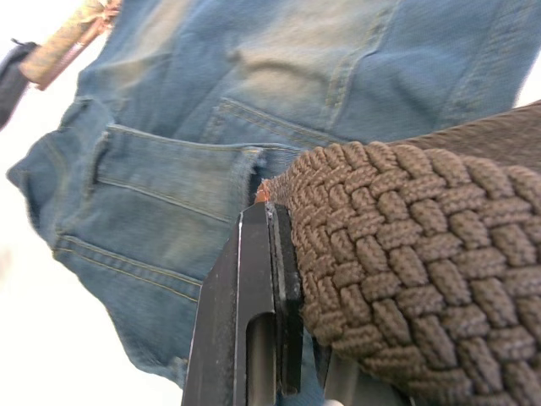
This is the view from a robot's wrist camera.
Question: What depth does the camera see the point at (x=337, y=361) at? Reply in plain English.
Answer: It's roughly 58 millimetres from the lens.

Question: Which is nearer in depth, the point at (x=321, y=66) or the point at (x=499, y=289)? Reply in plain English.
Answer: The point at (x=499, y=289) is in front.

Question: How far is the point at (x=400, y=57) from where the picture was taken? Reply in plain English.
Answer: 186 millimetres, roughly.

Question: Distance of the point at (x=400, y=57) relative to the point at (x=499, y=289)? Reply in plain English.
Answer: Around 169 millimetres, point to point.

